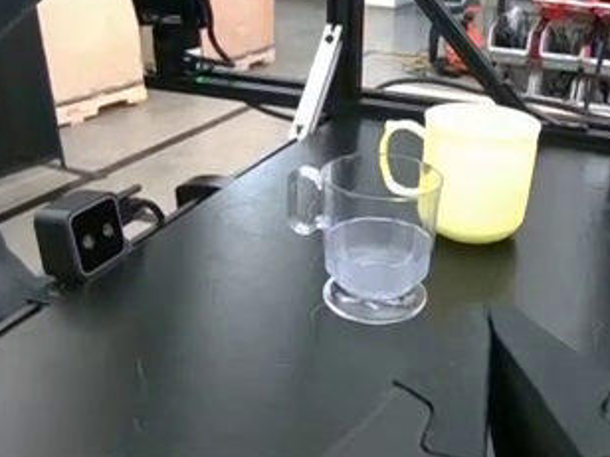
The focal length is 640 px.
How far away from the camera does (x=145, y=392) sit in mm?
337

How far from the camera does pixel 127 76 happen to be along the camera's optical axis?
3.084 m

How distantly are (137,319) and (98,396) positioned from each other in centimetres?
6.7

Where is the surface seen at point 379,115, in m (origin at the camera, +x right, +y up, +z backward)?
(0.089, 0.132, -0.745)

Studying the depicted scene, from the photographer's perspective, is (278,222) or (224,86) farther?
(224,86)

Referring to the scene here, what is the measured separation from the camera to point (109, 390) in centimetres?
34.0

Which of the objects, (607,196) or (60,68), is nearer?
(607,196)

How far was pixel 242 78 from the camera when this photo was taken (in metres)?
0.836

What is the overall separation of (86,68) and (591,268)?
9.129 feet

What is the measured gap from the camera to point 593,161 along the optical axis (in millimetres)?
623

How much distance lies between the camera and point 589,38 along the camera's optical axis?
1.869 metres

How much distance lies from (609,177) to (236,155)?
2.224 metres

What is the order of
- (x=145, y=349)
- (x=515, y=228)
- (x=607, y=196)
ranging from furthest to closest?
(x=607, y=196) > (x=515, y=228) > (x=145, y=349)

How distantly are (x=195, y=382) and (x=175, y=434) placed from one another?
0.036 metres

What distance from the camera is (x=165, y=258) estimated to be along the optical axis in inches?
18.11

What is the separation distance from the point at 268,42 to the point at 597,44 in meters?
2.233

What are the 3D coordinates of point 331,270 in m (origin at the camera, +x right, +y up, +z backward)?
(0.018, -0.025, -0.392)

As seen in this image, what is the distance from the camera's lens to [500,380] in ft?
0.266

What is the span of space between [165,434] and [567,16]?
1974mm

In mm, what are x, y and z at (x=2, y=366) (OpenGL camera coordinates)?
(-151, -71, -359)

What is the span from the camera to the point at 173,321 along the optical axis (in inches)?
15.47

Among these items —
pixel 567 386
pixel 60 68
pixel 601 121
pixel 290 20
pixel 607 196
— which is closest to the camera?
pixel 567 386

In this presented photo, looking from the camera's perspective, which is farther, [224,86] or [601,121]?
[224,86]
